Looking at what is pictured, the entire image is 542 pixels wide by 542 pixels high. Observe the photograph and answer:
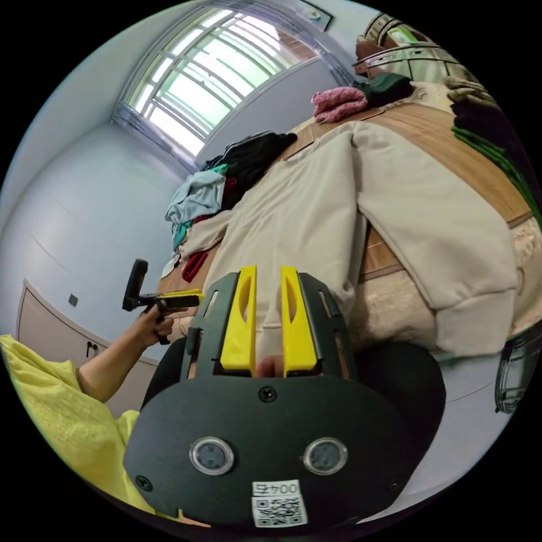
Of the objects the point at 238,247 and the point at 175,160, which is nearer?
the point at 238,247

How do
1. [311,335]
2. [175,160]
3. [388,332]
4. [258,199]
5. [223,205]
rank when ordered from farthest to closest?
[175,160]
[223,205]
[258,199]
[388,332]
[311,335]

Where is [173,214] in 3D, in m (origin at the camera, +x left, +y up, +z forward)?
(0.676, 0.432, 0.954)

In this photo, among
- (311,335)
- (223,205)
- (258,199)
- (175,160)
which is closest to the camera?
(311,335)

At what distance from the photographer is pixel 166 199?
83.91 inches

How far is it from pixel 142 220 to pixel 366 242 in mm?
2674

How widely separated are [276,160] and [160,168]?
261.9cm

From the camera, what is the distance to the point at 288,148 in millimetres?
834

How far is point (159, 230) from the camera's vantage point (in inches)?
79.03

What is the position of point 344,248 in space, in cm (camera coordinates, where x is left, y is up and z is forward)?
(-8.9, 3.2, 17.1)

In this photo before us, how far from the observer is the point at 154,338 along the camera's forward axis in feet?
1.025

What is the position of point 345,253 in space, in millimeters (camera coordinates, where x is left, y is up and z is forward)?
(-89, 25, 168)

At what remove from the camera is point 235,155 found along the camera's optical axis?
84.5 centimetres

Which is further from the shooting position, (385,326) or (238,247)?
(238,247)

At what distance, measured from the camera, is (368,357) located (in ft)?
0.526

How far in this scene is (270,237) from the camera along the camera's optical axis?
39.2cm

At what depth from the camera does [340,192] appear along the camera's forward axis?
0.714ft

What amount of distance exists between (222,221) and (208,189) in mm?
296

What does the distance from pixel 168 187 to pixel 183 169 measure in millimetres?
533

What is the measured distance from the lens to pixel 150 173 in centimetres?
189.4

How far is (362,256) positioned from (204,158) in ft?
10.349

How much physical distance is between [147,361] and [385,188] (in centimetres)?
249.4
